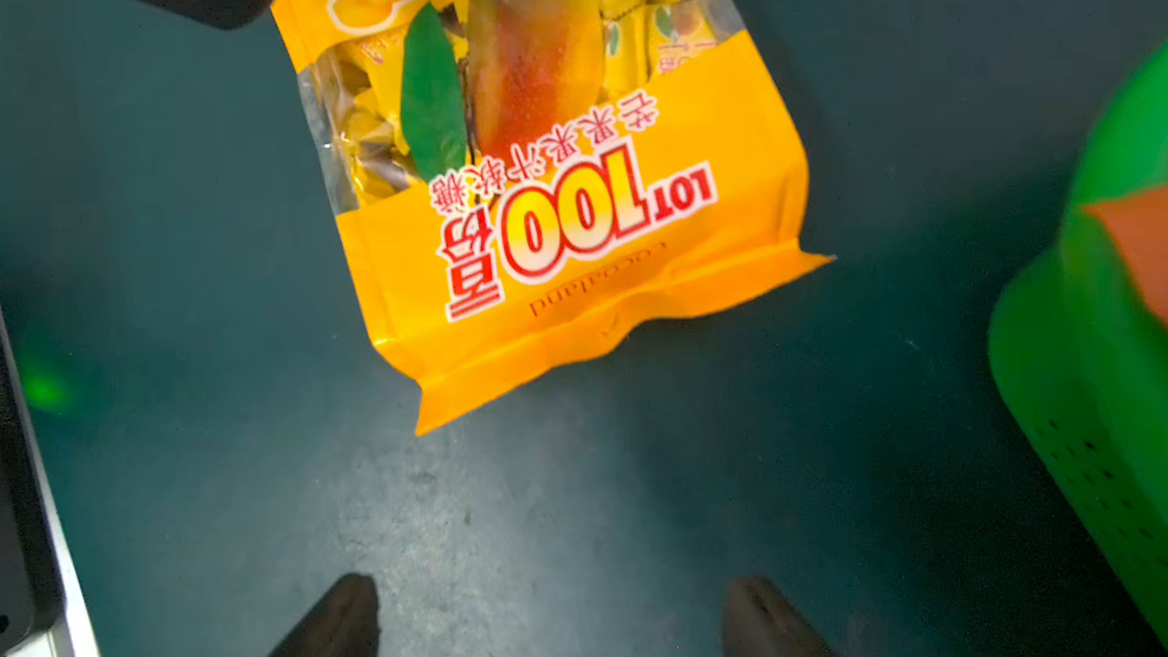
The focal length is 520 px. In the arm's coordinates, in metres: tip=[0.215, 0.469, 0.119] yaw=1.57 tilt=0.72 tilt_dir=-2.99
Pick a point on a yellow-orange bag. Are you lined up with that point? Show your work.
Yellow-orange bag: at (567, 196)
Where the gripper would land if it went straight down: (576, 529)
Offset right in the image ~ 0.003 m
Offset up in the image ~ 0.095 m
Image right, in the arm's axes = (cos(yaw), sin(yaw)) = (cos(1.57), sin(1.57)) = (0.001, 1.000)
Image up, in the arm's axes = (-sin(yaw), cos(yaw)) = (-1.000, 0.001)
Move = offset right * image right + offset up * image up = 0.003 * (0.001, 1.000) + 0.095 * (-1.000, 0.001) = (-0.095, 0.003) m
New position = tip + move = (0.215, 0.469) + (-0.095, 0.003) = (0.120, 0.472) m
Distance to move = sqrt((-0.095)**2 + 0.003**2) = 0.095 m
Lined up (within 0.02 m)? 0.095 >= 0.02, so no
